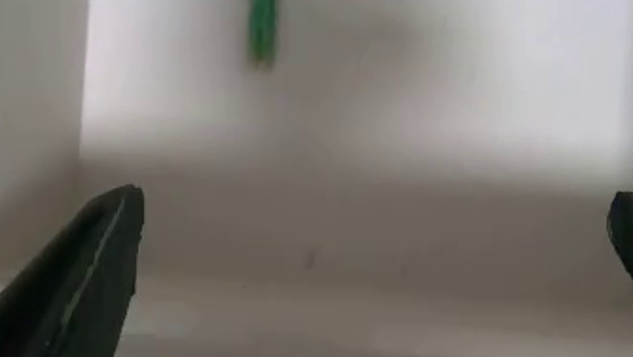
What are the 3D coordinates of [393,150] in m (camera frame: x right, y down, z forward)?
(0.044, -0.015, 0.357)

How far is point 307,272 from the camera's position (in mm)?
360

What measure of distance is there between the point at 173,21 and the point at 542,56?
21.1cm

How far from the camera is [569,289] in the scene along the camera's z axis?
343 millimetres

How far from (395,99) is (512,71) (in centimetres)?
6.8

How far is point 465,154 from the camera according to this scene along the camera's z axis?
0.352 metres

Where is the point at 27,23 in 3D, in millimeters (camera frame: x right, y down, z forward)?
(-140, -74, 309)

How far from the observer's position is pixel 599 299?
341 mm

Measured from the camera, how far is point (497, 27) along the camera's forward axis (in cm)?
35.2

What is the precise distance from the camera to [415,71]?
35.7 centimetres

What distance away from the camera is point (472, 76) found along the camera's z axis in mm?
353

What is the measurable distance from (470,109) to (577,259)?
10.4 cm

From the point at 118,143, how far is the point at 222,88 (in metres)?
0.069

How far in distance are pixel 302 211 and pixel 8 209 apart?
0.152 meters

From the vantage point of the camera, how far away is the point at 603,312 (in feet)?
1.118

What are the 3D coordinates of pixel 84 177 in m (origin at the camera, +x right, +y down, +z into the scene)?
(-0.136, 0.000, 0.367)

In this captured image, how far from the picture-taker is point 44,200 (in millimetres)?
329

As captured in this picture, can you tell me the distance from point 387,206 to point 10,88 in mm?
202
